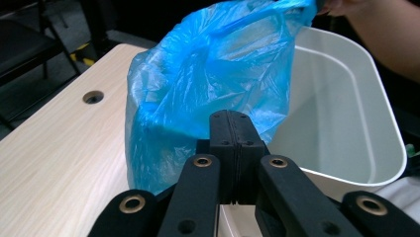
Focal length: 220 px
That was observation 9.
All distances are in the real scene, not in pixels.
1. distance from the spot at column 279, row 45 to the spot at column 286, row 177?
135 mm
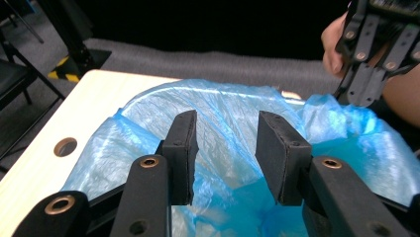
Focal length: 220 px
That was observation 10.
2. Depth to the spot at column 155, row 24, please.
1387 mm
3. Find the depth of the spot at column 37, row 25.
1987 mm
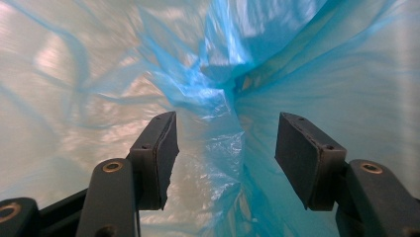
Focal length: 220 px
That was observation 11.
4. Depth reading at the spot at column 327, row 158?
64 mm
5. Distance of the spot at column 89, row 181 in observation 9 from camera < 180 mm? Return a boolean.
False
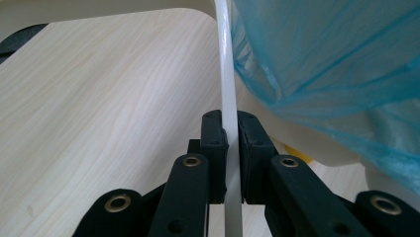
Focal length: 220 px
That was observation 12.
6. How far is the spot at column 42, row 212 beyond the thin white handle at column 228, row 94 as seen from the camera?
180 mm
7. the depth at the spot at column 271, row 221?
76 mm
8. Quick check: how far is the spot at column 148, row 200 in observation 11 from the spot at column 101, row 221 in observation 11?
27 mm
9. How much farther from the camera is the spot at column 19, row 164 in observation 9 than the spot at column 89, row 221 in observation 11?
356 mm
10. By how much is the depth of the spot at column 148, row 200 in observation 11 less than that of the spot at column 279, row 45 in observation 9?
96 mm
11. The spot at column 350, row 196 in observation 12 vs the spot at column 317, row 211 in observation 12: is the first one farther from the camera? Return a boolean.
True
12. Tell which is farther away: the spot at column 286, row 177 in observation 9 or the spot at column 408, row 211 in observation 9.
The spot at column 408, row 211 in observation 9
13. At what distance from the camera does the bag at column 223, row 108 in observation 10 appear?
155 mm
